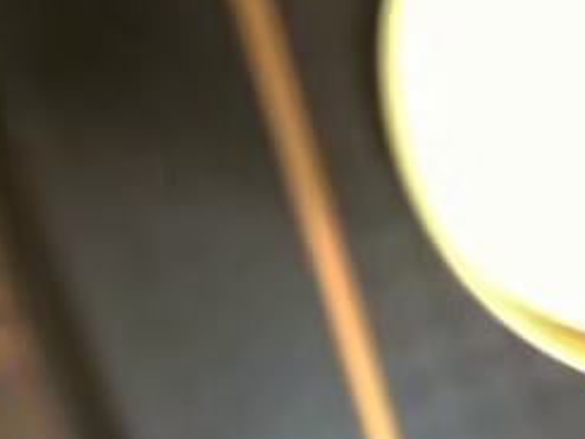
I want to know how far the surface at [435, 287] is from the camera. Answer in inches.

I'd estimate 9.0 in.

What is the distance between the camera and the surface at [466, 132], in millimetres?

Estimated at 229 mm.

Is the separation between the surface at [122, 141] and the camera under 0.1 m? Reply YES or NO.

NO.

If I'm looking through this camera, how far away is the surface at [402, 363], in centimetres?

Depth: 22.7 cm.

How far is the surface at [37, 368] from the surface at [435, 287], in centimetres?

Estimated: 11.8 cm.

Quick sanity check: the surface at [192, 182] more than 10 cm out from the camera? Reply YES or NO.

YES.

